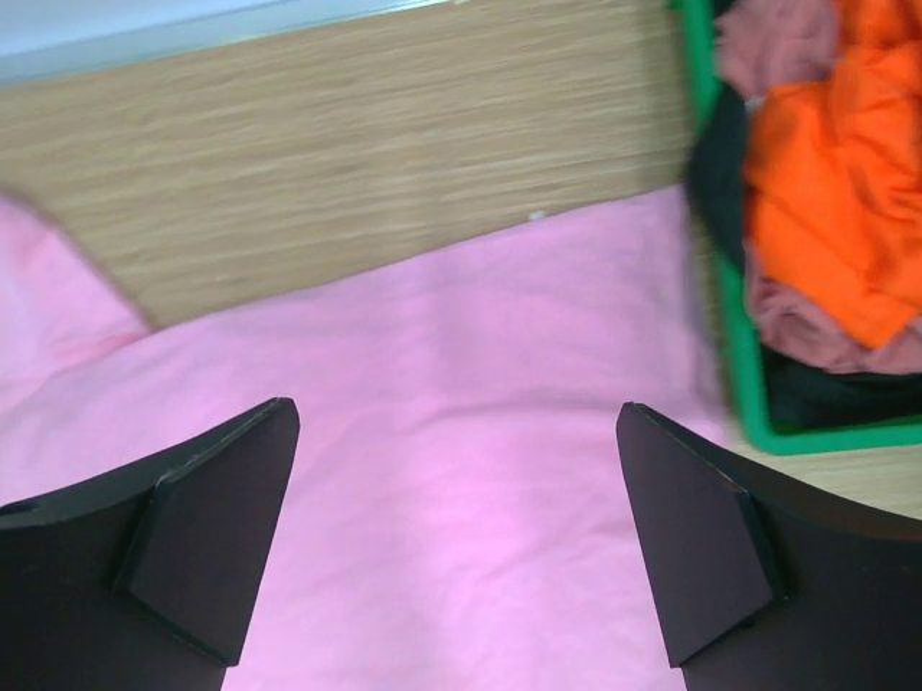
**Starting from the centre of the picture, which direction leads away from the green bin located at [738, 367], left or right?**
left

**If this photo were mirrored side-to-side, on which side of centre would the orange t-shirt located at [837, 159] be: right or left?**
left

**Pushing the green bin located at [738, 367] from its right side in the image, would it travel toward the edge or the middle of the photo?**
the middle

